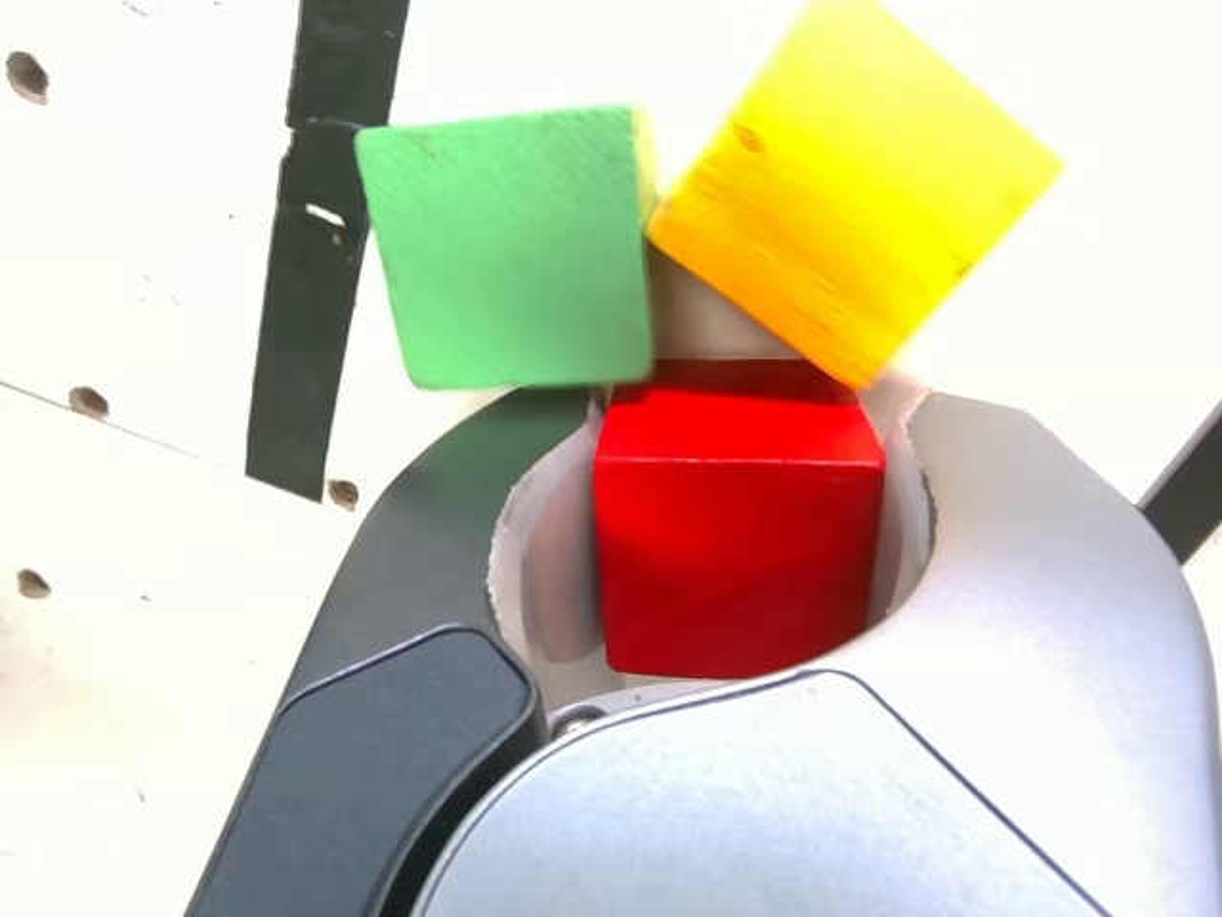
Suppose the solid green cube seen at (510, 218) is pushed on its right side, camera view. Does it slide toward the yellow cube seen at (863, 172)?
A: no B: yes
A
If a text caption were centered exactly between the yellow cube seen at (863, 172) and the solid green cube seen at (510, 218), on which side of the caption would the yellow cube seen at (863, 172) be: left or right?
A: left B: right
B
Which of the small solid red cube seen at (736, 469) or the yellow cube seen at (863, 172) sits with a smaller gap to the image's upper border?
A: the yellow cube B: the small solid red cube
A
